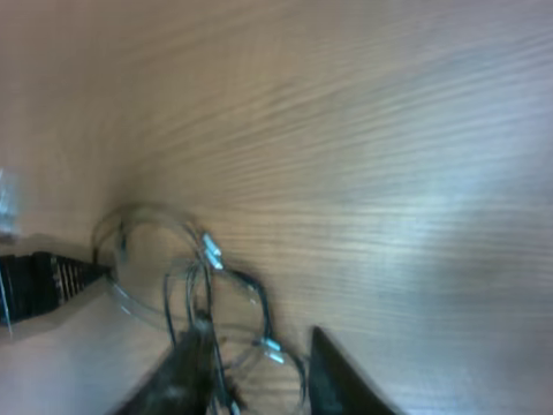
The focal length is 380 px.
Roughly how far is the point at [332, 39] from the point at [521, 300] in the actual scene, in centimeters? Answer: Roughly 27.4 cm.
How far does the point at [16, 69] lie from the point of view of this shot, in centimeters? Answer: Roughly 58.3 cm.
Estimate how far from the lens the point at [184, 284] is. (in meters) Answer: Roughly 0.433 m.
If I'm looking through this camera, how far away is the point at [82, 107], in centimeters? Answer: Roughly 51.1 cm.
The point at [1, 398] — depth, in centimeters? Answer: Roughly 60.5 cm.
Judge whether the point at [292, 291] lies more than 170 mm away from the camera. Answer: Yep.
